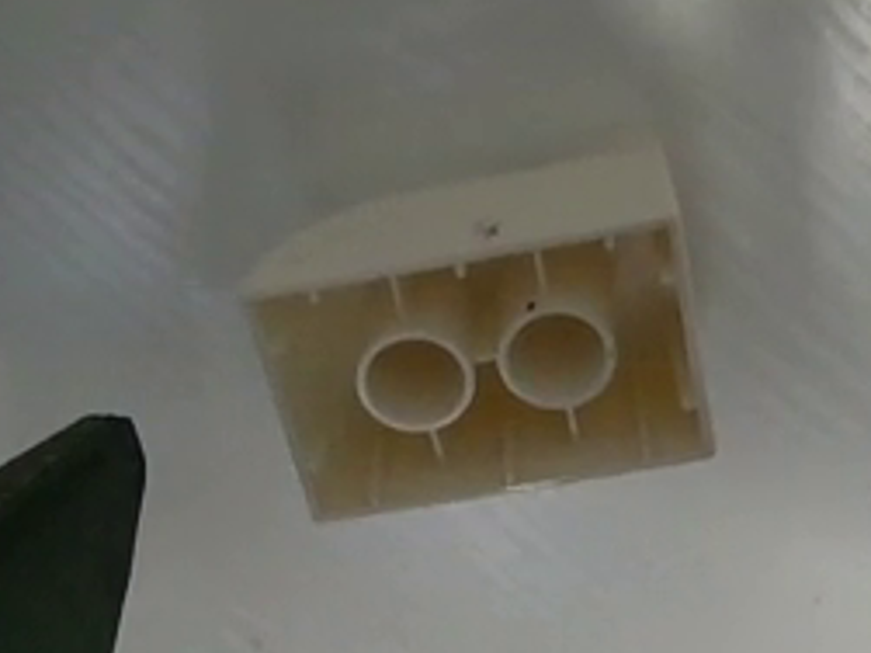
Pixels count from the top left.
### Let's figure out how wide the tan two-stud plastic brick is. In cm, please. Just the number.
4.6

